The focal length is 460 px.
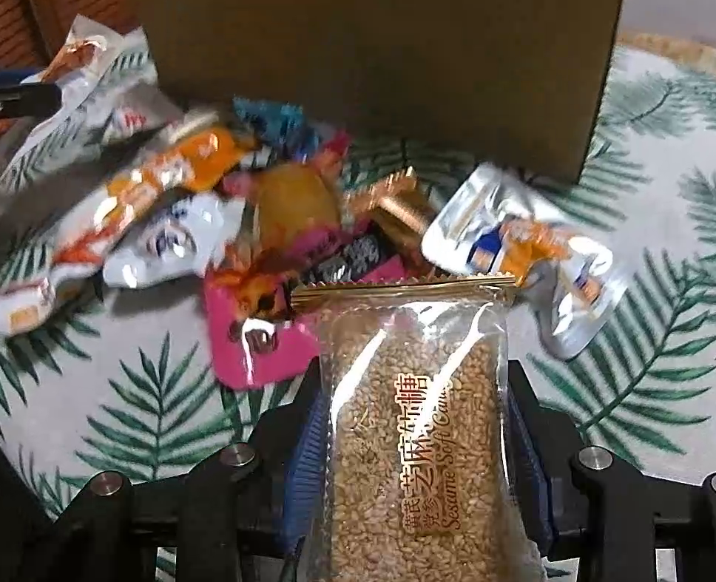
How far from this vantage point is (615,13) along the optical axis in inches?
5.12

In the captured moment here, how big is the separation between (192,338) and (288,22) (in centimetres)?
16.5

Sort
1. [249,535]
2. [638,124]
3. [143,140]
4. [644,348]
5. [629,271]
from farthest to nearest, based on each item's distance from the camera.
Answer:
[143,140] → [638,124] → [629,271] → [644,348] → [249,535]

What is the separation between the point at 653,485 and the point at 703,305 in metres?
0.131

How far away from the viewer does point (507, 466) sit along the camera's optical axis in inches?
3.73

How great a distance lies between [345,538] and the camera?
0.299 ft

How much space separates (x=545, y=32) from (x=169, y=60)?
25.7cm

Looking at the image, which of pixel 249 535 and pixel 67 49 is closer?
pixel 249 535

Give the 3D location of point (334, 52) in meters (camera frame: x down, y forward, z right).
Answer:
(-0.122, 0.212, -0.015)

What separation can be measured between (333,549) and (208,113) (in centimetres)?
25.3

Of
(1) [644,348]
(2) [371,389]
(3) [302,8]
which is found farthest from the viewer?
(3) [302,8]

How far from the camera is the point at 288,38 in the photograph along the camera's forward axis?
218 mm

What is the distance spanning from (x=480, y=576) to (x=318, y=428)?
49 millimetres

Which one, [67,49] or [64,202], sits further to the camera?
[64,202]

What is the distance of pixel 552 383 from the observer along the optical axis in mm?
149

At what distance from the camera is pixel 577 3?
134 mm

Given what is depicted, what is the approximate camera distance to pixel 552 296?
0.158 metres

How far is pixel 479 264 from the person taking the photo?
0.163 metres

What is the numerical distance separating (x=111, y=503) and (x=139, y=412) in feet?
0.326

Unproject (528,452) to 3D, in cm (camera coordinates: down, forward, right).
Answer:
(3.2, 8.1, 3.3)

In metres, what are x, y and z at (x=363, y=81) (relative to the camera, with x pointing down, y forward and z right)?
(-0.109, 0.220, 0.001)

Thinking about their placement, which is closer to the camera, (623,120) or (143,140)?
(623,120)

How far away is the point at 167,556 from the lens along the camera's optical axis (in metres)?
0.121
